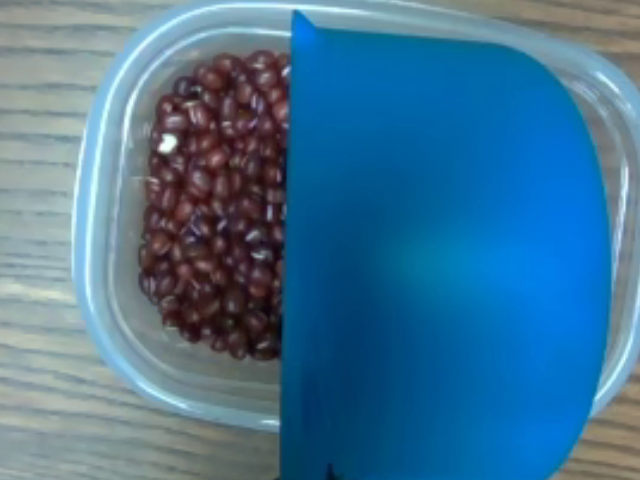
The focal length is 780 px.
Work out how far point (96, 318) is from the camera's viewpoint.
Estimated at 20.2 centimetres.
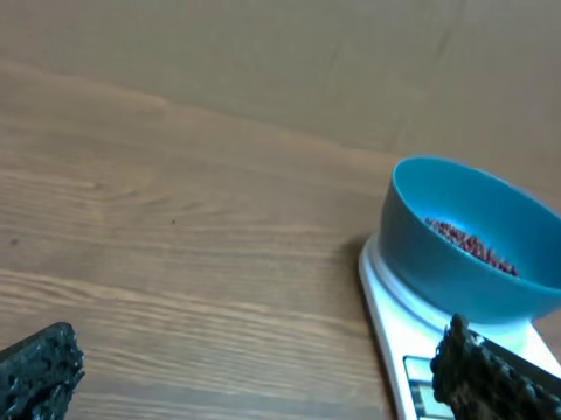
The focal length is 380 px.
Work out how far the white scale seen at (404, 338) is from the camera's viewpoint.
Estimated at 28.6 centimetres.
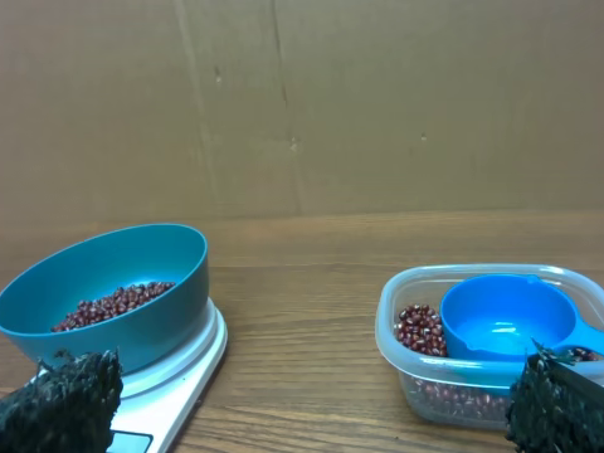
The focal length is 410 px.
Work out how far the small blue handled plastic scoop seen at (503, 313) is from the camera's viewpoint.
Estimated at 31.2 centimetres.
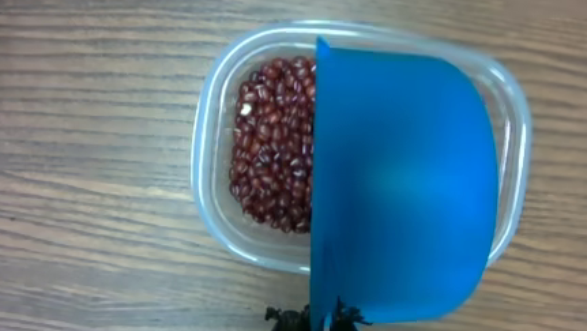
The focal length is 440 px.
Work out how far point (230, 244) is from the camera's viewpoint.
Estimated at 20.6 centimetres.
